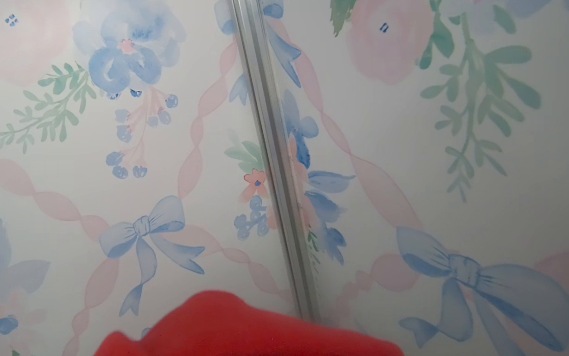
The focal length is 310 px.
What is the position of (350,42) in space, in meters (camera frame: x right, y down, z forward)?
(0.065, -0.134, 0.350)

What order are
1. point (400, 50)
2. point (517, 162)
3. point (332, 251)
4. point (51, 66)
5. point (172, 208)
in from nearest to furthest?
1. point (517, 162)
2. point (400, 50)
3. point (51, 66)
4. point (172, 208)
5. point (332, 251)

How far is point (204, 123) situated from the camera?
0.486 m

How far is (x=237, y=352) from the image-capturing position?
0.080 m

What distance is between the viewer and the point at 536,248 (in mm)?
284

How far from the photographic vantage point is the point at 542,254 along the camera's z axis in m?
0.283

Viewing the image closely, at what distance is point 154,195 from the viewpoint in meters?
0.470

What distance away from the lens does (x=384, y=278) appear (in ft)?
1.468

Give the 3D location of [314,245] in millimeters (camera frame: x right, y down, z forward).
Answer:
(44, 108, 575)

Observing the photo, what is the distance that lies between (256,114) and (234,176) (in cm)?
10.6

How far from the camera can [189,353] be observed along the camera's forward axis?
2.93 inches

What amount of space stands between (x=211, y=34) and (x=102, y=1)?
16.3 cm

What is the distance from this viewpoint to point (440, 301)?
0.382 meters

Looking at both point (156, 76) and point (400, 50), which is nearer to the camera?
point (400, 50)

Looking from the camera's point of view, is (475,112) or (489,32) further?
(475,112)

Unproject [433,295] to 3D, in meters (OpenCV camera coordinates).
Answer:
(0.146, 0.112, 0.386)

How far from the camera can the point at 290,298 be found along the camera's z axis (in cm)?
65.7

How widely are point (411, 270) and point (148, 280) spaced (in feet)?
1.243

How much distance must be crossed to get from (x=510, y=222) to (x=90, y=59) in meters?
0.479

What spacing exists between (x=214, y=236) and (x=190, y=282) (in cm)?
8.7

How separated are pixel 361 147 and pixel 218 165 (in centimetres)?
23.1

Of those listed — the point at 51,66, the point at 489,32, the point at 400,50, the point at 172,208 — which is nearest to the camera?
the point at 489,32

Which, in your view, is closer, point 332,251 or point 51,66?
point 51,66
